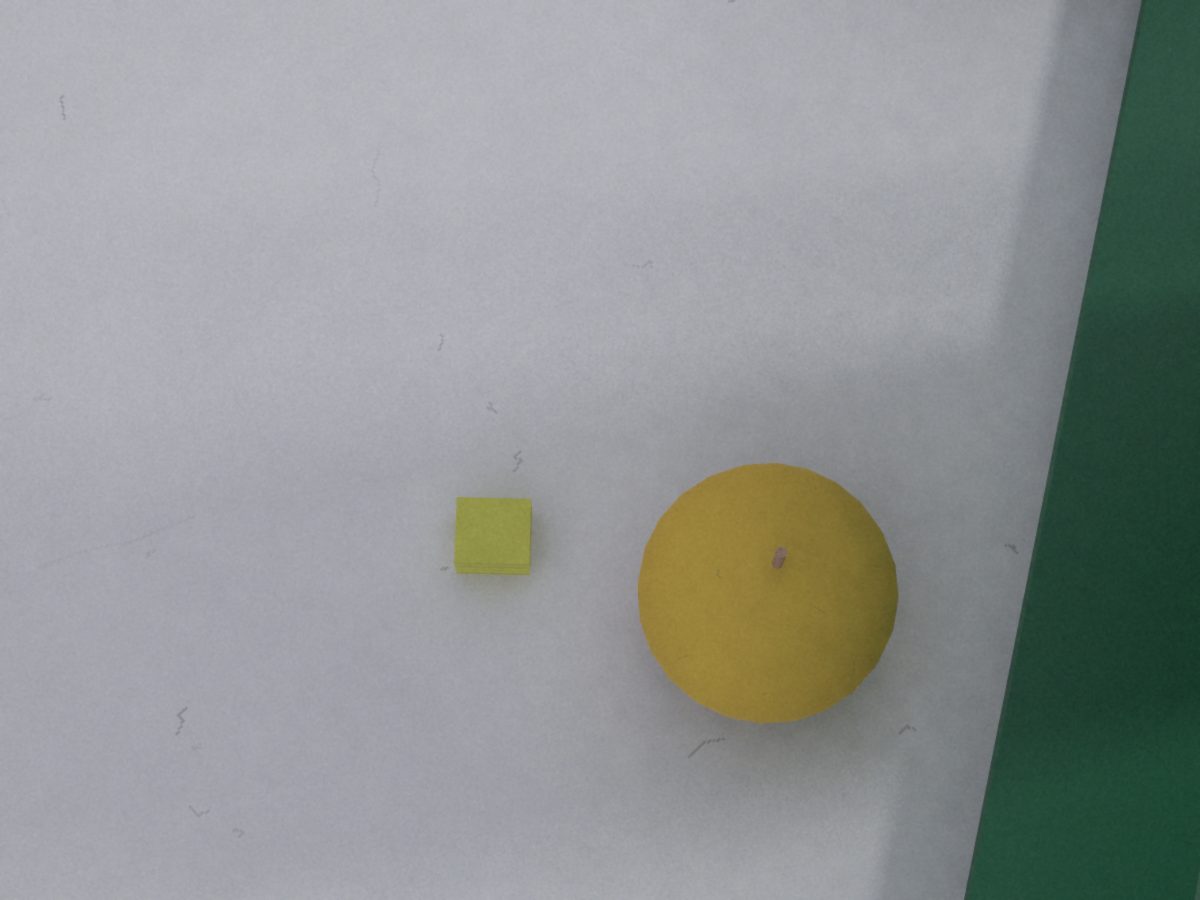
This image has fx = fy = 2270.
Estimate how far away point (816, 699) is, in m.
0.523
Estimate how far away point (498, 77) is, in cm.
60.9
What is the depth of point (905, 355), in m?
0.587
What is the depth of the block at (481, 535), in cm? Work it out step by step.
True size ≈ 1.9 cm
Edge pixels: (455, 535), (530, 537)
Size in pixels = √((530 − 455)² + (537 − 535)²) = 75 px
Depth = focal length × true size / size in pixels = 2270 × 1.9 / 75 = 57.5 cm
